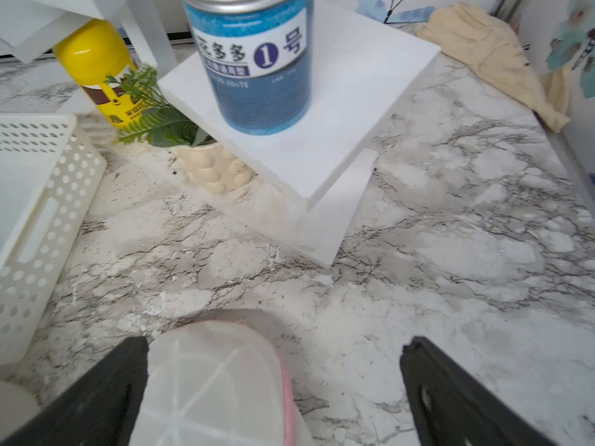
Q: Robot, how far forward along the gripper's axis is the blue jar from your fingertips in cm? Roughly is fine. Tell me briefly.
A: Close to 8 centimetres.
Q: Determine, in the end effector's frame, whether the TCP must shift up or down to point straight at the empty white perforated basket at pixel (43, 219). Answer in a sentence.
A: To aim directly at the empty white perforated basket at pixel (43, 219), the end effector must shift, in its own frame, down.
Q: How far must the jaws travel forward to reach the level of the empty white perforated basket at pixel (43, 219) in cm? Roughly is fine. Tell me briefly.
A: 19 centimetres ahead.
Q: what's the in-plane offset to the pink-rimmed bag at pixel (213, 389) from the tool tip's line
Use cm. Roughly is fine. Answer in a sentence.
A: Move 4 centimetres to the left and 12 centimetres down to align with the pink-rimmed bag.
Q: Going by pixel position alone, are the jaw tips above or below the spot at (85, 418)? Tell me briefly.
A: The jaw tips appear above the spot at (85, 418) in the frame.
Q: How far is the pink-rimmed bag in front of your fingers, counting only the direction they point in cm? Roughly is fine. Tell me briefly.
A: 6 centimetres more.
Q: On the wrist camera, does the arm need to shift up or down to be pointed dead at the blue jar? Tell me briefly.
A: Direction: up.
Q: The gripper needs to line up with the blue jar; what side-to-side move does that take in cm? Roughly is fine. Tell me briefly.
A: Best guess: 1 centimetre to the left.
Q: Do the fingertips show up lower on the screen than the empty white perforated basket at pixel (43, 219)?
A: Yes.
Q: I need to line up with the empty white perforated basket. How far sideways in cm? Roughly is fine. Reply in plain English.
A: 24 centimetres to the left to line up with the empty white perforated basket.
